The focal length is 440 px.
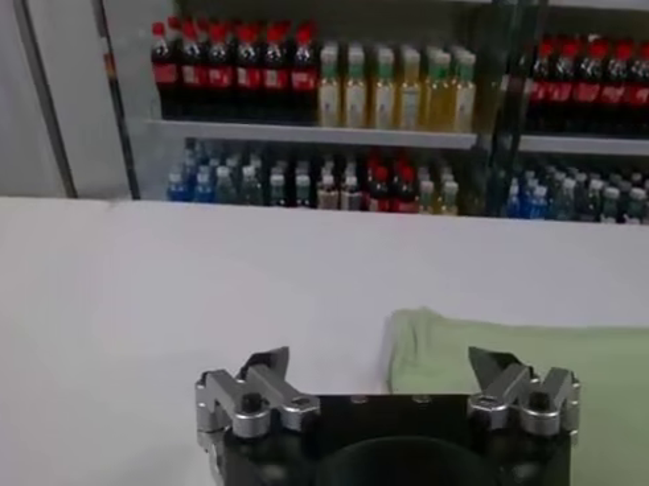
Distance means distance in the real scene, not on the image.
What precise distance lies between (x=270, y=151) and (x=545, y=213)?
0.872 meters

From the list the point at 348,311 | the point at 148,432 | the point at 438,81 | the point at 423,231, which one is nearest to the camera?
the point at 148,432

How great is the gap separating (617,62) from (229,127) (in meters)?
1.031

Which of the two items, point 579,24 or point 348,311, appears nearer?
point 348,311

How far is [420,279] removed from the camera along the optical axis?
0.410m

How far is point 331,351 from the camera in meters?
0.330

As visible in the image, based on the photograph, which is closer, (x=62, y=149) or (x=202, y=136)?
(x=202, y=136)

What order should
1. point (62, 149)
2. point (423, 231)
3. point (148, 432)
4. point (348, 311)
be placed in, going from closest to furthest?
1. point (148, 432)
2. point (348, 311)
3. point (423, 231)
4. point (62, 149)

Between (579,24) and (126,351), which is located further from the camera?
(579,24)

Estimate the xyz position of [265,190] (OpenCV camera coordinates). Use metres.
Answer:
(-0.173, -0.154, 1.303)

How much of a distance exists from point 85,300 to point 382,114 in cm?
93.0

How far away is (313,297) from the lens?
387 mm

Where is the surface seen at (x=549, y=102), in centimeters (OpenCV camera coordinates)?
(60.3, -37.7, 111.7)

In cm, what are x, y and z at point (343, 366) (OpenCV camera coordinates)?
(1.4, 9.1, 31.8)

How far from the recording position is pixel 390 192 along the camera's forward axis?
1245 mm

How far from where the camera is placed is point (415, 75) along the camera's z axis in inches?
43.85

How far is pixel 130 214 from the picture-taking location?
514 millimetres

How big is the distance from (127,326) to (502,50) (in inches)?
39.67

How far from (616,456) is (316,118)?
1053 millimetres

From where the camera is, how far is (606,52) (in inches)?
42.52

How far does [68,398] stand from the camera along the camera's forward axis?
29.8 cm

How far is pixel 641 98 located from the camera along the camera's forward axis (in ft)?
3.579

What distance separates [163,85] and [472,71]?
804mm
